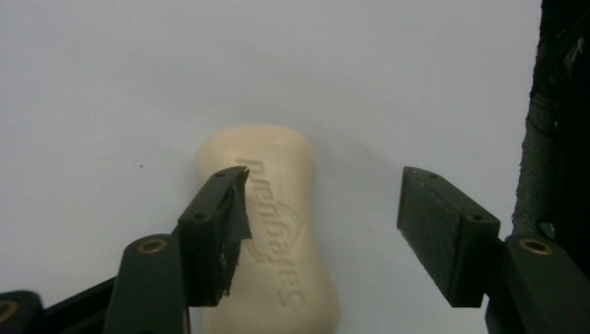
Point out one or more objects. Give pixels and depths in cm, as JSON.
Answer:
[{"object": "cream soap bar", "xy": [290, 209], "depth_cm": 9.7}]

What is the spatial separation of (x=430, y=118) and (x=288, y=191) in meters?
0.123

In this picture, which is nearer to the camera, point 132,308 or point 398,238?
point 132,308

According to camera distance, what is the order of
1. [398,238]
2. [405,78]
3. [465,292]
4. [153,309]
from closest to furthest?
[153,309]
[465,292]
[398,238]
[405,78]

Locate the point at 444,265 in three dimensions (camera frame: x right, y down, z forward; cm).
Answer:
(3.8, 2.5, 7.6)

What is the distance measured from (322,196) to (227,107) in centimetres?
6.7

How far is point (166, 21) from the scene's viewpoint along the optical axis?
162mm

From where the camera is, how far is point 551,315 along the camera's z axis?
4.8 centimetres

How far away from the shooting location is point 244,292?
87 mm

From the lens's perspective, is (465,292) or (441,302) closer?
(465,292)

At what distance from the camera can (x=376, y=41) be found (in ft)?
0.619

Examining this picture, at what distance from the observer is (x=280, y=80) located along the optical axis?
0.167 meters

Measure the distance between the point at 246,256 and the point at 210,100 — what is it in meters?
0.094

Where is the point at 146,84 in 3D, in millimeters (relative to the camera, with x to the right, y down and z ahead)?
(-74, -41, 151)

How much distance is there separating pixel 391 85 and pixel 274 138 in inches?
4.17

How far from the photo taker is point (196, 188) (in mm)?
143

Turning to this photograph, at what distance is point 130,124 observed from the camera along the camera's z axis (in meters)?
0.144

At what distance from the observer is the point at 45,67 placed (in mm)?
142
